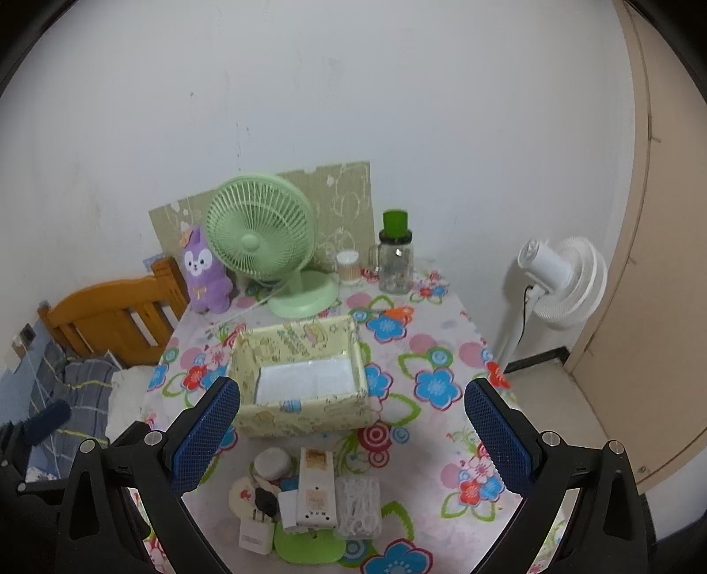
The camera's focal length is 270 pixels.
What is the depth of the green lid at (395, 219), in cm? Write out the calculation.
Physical size ≈ 6.0 cm
Edges: (395, 209), (395, 238)
Size in pixels = 238 - 209 = 29 px
Distance = focal length × physical size / size in pixels = 270 × 6.0 / 29 = 55.9 cm
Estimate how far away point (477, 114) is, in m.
0.496
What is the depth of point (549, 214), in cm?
67.0
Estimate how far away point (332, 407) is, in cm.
32.1
